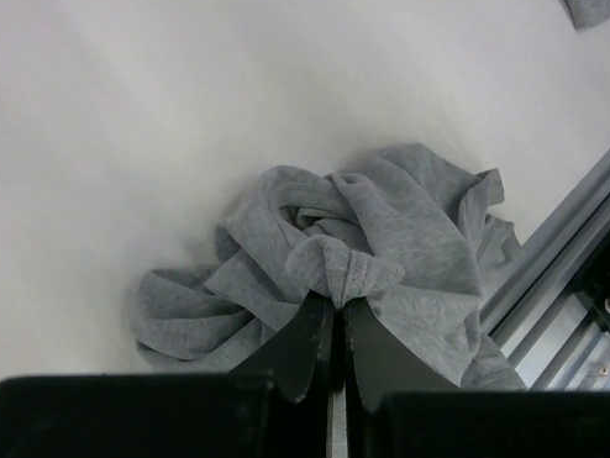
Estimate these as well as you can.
The real-world distance between the point at (283, 366) and the point at (122, 121) is approximately 25.5 centimeters.
In camera coordinates, the point at (43, 354) has a depth of 26.4 centimeters.
The photo places the point at (33, 269) at a depth of 27.0 centimeters.
The distance from the camera to the point at (432, 243) is 26.1 centimeters.
The distance from the camera to the point at (567, 183) comes out to 40.2 centimeters.
From where the picture was taken, the point at (105, 364) is about 27.2 centimeters away.
For the point at (122, 121) versus the point at (283, 366), the deeper object is the point at (122, 121).
